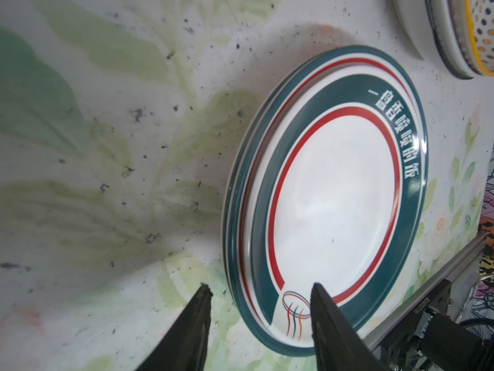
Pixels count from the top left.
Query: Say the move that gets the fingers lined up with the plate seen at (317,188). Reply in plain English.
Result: Needs 3.8 centimetres right and 1.8 centimetres up to point at the plate seen at (317,188).
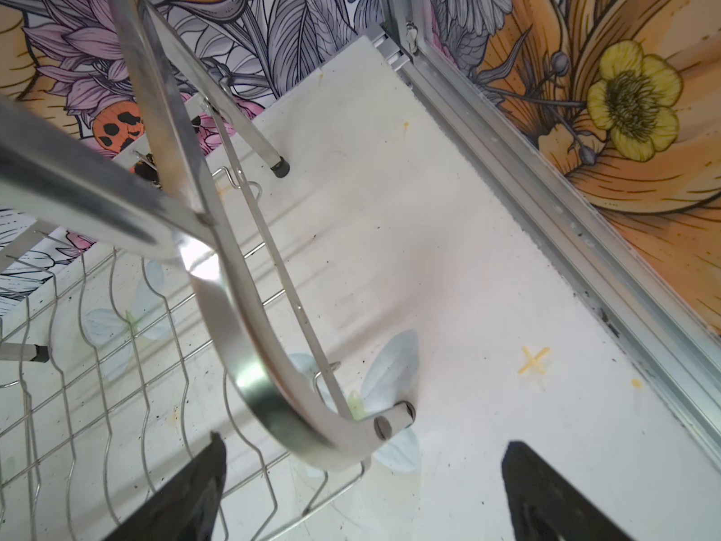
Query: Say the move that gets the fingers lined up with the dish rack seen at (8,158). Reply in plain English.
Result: Needs 6.3 centimetres left and 8.2 centimetres up to point at the dish rack seen at (8,158).
